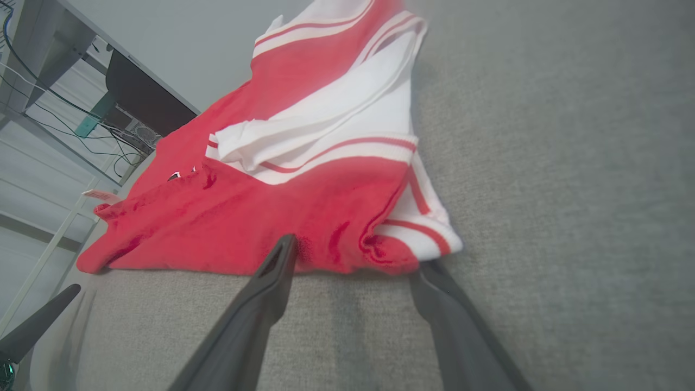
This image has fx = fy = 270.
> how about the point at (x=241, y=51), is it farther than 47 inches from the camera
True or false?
false
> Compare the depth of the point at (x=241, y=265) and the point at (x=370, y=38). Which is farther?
the point at (x=370, y=38)
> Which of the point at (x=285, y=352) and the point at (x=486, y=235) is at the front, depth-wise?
the point at (x=486, y=235)
